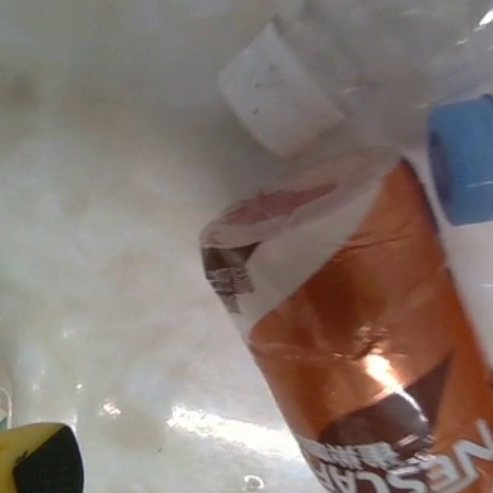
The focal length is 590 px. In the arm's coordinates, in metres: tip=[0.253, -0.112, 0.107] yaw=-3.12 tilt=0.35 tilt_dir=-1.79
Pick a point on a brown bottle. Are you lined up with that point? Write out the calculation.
Brown bottle: pixel (368, 402)
Spot straight below the gripper: (311, 383)
Gap right in the picture ≈ 0.012 m
Gap up in the picture ≈ -0.004 m
Picture right, in the arm's axes = (cos(yaw), sin(yaw)) = (cos(-3.12), sin(-3.12)) = (-1.000, -0.022)
Picture up, in the arm's axes = (-sin(yaw), cos(yaw)) = (0.022, -1.000)
Move = gap right × picture right + gap up × picture up = 0.012 × (-1.000, -0.022) + (-0.004) × (0.022, -1.000) = (-0.012, 0.004) m
Target = tip + move = (0.253, -0.112) + (-0.012, 0.004) = (0.241, -0.108) m
Distance to move = √((-0.012)² + 0.004²) = 0.013 m
Lined up (within 0.02 m)? 0.013 < 0.02, so yes
